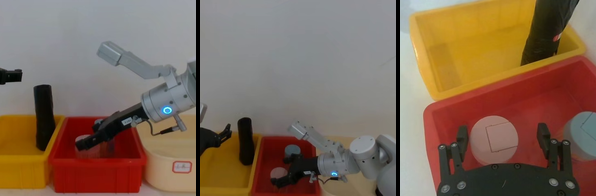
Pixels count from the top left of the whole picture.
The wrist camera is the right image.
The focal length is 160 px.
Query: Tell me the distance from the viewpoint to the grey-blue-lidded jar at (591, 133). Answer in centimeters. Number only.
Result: 16.8
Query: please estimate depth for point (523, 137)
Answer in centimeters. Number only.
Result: 24.6
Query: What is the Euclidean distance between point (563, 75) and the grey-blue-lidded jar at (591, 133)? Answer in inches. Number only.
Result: 4.4
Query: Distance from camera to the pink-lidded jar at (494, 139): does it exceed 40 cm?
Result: No
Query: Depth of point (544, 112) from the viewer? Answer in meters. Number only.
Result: 0.265
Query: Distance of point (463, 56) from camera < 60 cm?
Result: Yes
